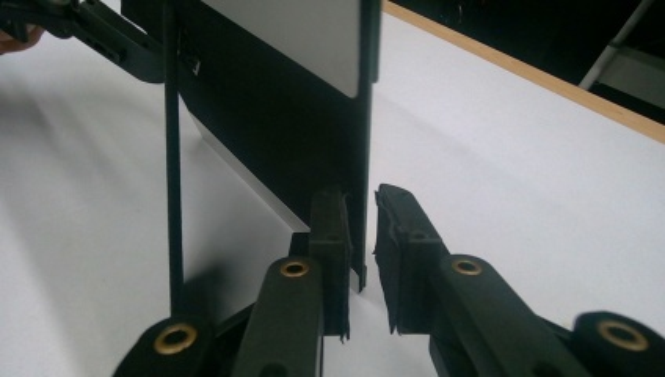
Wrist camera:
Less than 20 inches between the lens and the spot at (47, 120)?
Yes.
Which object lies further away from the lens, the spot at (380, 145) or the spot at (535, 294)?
The spot at (380, 145).
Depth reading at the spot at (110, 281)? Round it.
6 inches.
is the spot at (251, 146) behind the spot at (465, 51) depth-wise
No.
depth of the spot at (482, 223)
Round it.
9 inches.
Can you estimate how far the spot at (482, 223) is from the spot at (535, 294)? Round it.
2 inches.
